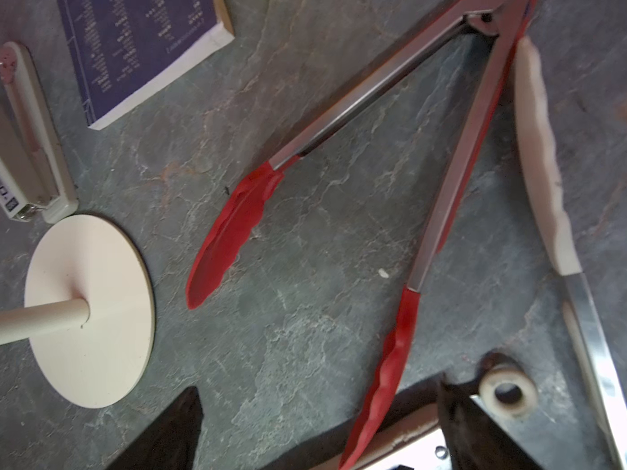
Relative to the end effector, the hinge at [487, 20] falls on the right.
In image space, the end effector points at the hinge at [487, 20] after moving up.
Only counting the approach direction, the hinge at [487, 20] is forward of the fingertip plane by 4 in.
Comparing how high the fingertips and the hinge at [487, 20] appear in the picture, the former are lower.
